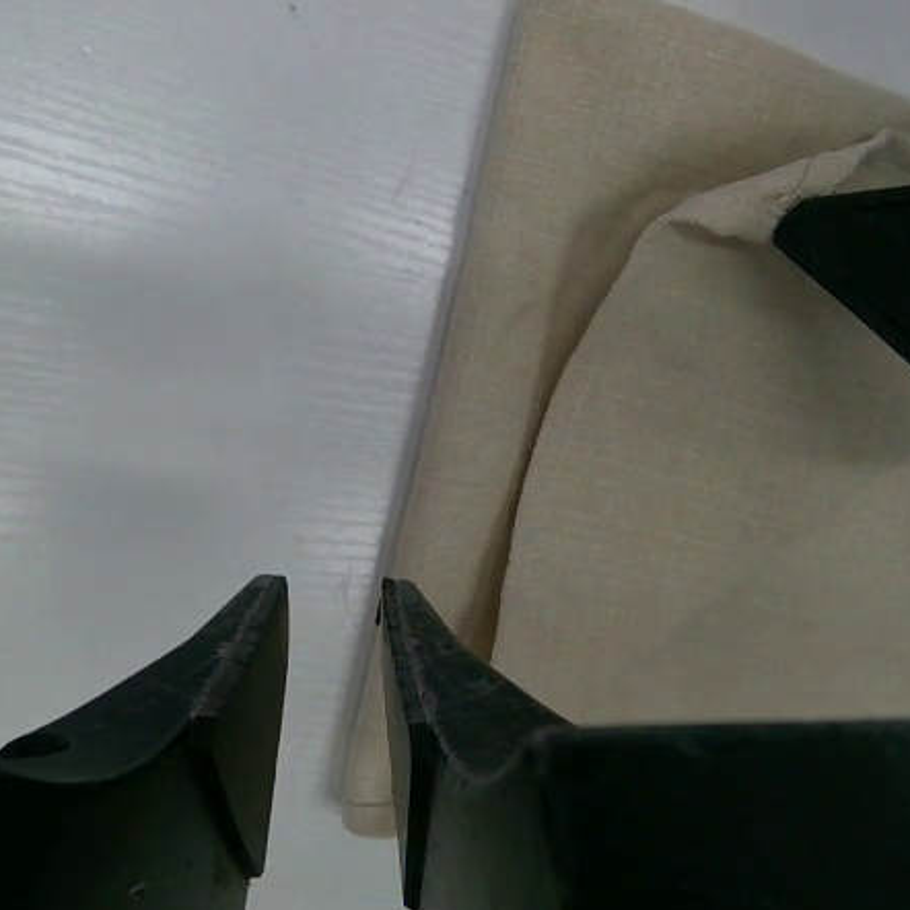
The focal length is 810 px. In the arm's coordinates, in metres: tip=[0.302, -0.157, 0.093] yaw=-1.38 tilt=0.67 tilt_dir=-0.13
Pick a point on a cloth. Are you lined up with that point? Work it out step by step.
Cloth: pixel (694, 505)
Where the gripper would land if lowered straight down: (271, 491)
Error right in the picture ≈ 0.135 m
Error up in the picture ≈ -0.013 m
Picture right, in the arm's axes = (cos(yaw), sin(yaw)) = (cos(-1.38), sin(-1.38)) = (0.190, -0.982)
Picture up, in the arm's axes = (-sin(yaw), cos(yaw)) = (0.982, 0.190)
Move = error right × picture right + error up × picture up = 0.135 × (0.190, -0.982) + (-0.013) × (0.982, 0.190) = (0.013, -0.135) m
Target = tip + move = (0.302, -0.157) + (0.013, -0.135) = (0.315, -0.292) m
Distance to move = √(0.013² + (-0.135)²) = 0.136 m
Lined up (within 0.02 m)? 0.136 ≥ 0.02, so no
